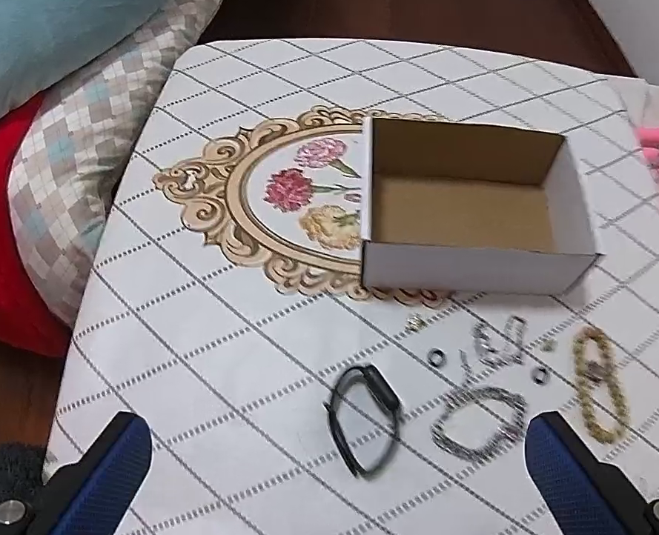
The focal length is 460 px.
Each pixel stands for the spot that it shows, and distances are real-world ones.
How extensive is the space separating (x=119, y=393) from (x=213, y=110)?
0.30 meters

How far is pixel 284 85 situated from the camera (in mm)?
472

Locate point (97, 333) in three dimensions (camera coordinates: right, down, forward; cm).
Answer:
(-19.4, 5.4, 34.3)

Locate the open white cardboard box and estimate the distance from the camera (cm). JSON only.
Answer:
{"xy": [471, 264], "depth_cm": 31.4}

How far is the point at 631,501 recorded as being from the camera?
0.07m

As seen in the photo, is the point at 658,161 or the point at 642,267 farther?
the point at 658,161

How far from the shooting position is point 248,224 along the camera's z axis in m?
0.39

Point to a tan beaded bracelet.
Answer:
(598,386)

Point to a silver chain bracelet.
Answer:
(479,424)

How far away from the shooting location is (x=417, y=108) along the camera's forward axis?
1.474ft

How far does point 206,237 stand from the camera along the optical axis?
15.09 inches

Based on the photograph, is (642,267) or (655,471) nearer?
(655,471)

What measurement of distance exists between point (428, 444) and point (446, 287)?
12.2 cm

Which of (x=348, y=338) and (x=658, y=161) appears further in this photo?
(x=658, y=161)

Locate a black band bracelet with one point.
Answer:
(365, 427)

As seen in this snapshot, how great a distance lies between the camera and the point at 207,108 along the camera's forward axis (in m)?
0.46

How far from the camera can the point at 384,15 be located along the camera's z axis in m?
1.28

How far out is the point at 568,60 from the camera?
1.19 metres

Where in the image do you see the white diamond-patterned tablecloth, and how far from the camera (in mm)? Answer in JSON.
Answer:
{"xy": [221, 370], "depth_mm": 328}

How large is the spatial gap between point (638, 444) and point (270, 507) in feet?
0.96

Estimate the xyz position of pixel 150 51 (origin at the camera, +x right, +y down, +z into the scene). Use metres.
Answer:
(-0.236, -0.285, 0.518)

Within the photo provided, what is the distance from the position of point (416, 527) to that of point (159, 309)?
0.26 meters
